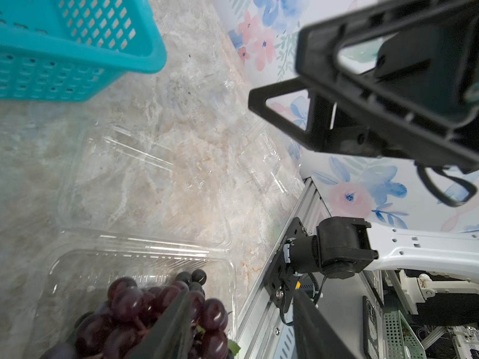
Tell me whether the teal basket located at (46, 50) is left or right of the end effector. left
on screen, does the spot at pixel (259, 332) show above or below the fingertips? below
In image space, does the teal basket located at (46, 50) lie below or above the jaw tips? above
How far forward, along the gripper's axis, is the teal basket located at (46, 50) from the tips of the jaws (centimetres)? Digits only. 7.6
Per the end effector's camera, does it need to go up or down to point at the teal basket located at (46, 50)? up
